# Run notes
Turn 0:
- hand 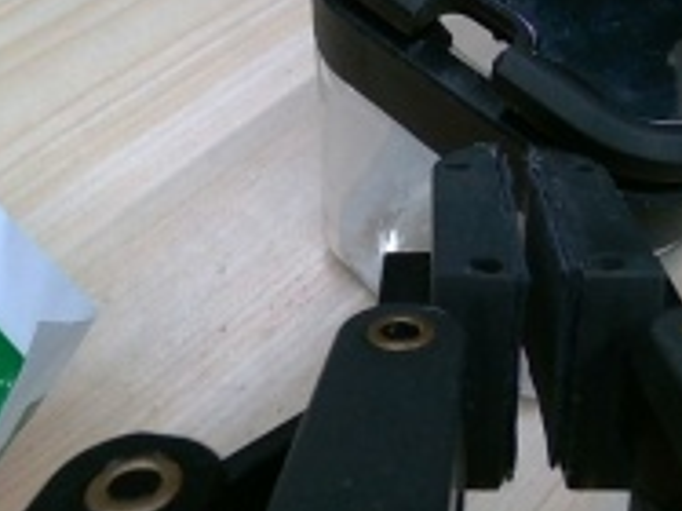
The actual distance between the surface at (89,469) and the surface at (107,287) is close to 0.124 metres.
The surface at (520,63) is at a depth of 0.098 metres.
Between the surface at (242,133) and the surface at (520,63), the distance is 0.119 metres.
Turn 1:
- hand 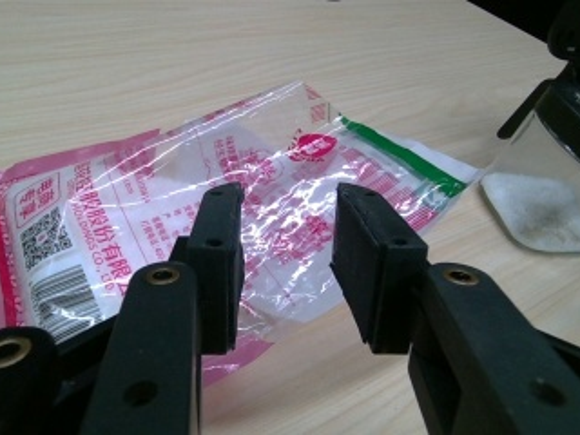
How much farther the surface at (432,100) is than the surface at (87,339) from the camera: 0.315 metres.
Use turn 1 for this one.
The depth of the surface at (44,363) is 0.053 metres.
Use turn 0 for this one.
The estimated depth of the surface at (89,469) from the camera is 0.067 metres.
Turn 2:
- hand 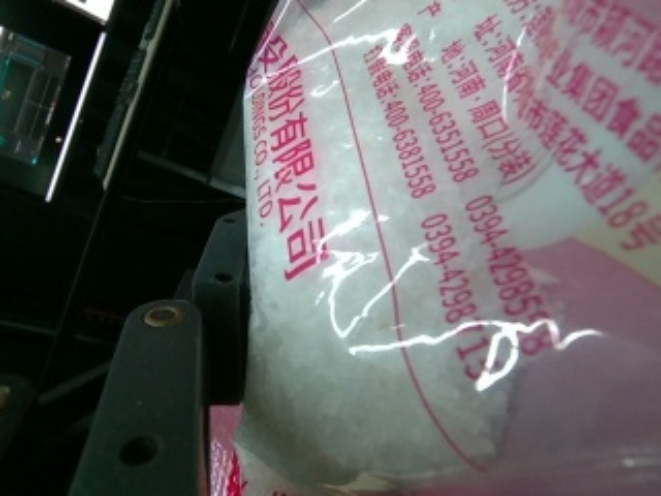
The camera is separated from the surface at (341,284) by 0.074 metres.
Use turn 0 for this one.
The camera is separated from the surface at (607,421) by 0.080 metres.
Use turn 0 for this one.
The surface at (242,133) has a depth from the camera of 0.207 metres.
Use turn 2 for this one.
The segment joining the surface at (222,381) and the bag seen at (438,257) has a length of 0.045 metres.
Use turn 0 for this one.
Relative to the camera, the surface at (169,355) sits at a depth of 0.177 metres.
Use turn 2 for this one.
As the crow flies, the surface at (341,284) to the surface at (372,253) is 0.007 metres.
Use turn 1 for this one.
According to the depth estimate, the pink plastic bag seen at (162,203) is 0.178 metres from the camera.
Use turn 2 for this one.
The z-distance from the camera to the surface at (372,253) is 0.075 metres.
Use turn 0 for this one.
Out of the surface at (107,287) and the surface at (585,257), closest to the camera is the surface at (585,257).
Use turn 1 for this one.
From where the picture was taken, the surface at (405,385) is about 0.186 metres away.
